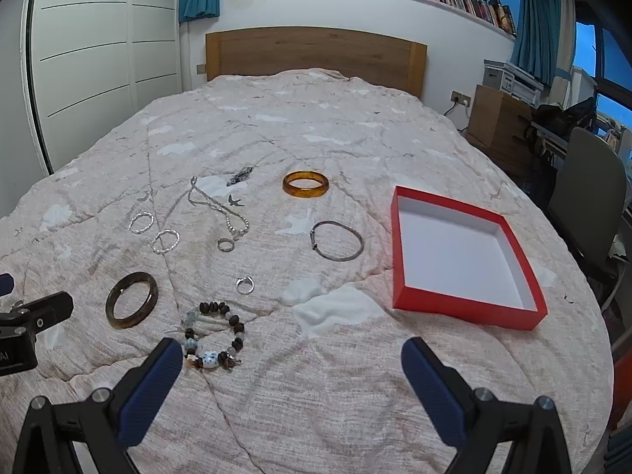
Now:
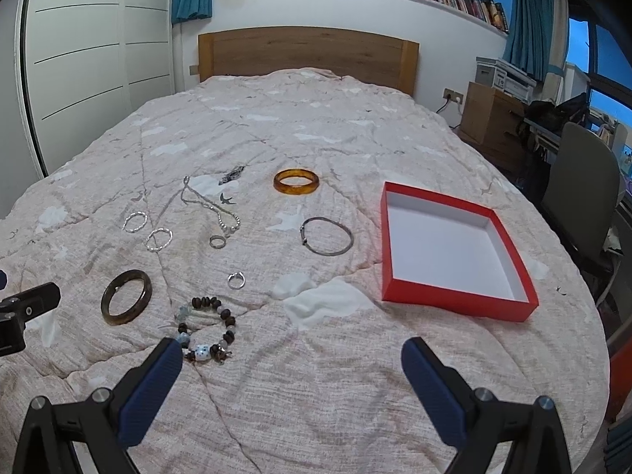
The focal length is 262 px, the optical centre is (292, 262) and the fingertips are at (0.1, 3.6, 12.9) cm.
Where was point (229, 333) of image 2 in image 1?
[238, 340]
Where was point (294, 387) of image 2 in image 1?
[304, 396]
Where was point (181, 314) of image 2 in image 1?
[188, 319]
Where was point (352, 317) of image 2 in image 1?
[363, 325]
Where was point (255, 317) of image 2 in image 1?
[264, 324]
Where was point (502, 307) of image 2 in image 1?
[511, 316]
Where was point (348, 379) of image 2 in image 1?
[359, 388]
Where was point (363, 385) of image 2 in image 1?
[374, 395]
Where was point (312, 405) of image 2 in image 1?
[321, 415]
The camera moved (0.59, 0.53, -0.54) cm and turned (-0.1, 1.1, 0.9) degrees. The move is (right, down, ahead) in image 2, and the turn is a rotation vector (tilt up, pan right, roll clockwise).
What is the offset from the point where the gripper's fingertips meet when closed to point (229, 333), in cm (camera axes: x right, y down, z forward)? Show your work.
In image 1: (238, 340)
Lens distortion: small
Corrected for the turn = (238, 340) rotated by (0.1, -1.1, -0.9) degrees = (234, 341)
Shift in y = 341 - 333 = 8 px, too small to triangulate
Depth by eye: about 22.2 cm
Right of the camera: about -5.6 cm
Down from the camera: about 6.3 cm
Offset = (right, down, depth) - fingertips = (-5.6, 6.3, 22.2) - (0.1, 3.6, 12.9) = (-5.7, 2.7, 9.3) cm
Between the fingers? no
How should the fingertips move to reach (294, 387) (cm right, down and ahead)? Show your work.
In image 1: (304, 396)
Lens distortion: too large to triangulate
Depth by eye: about 19.0 cm
Right of the camera: about 0.2 cm
Down from the camera: about 9.9 cm
Offset = (right, down, depth) - fingertips = (0.2, 9.9, 19.0) - (0.1, 3.6, 12.9) = (0.1, 6.3, 6.1) cm
Between the fingers? no
